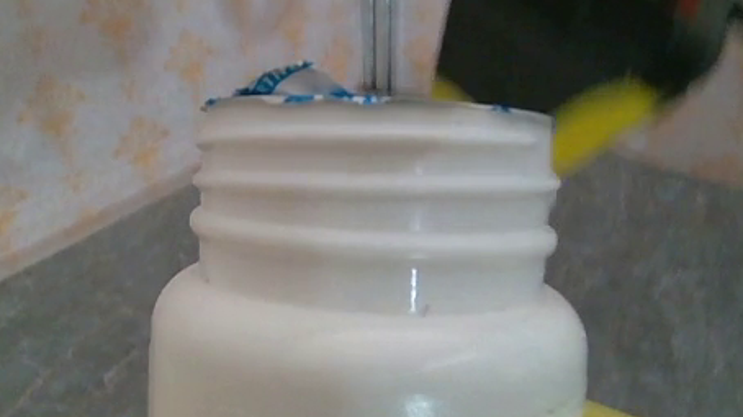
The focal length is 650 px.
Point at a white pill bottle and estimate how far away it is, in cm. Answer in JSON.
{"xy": [370, 358], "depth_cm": 5.1}
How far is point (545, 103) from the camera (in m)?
0.184
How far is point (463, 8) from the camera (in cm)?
19.8
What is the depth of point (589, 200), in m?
0.549
